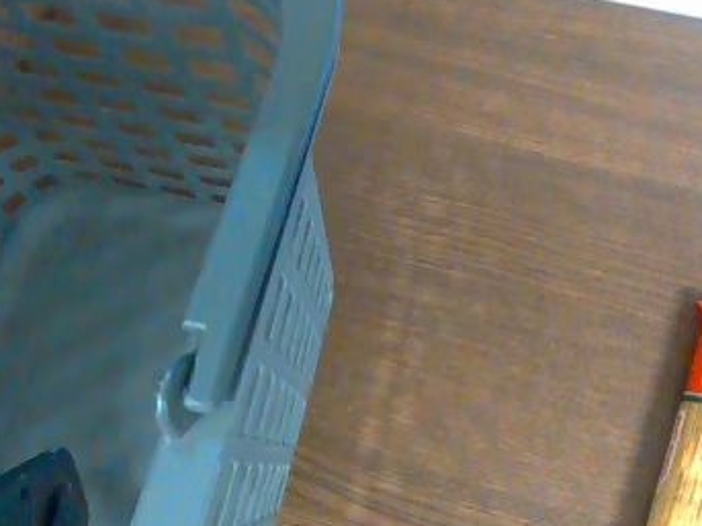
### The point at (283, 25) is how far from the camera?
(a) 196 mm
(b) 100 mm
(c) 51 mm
a

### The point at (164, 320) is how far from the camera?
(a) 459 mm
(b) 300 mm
a

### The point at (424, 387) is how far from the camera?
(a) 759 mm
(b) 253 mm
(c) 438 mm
c

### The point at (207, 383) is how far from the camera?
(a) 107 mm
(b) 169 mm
b

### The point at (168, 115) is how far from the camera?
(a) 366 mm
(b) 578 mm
a

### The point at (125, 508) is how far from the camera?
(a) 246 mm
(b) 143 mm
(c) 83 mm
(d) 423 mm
d

